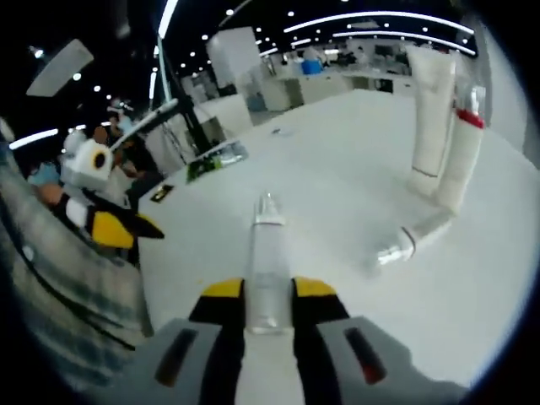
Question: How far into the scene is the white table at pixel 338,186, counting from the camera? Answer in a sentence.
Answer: The depth is 0.232 m.

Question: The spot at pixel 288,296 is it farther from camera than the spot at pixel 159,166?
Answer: no

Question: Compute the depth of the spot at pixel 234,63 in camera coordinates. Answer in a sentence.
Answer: It's 3.213 m away.

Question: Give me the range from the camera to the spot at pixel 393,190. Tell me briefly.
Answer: 0.196 m or so.

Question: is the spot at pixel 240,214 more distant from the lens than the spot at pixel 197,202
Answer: no

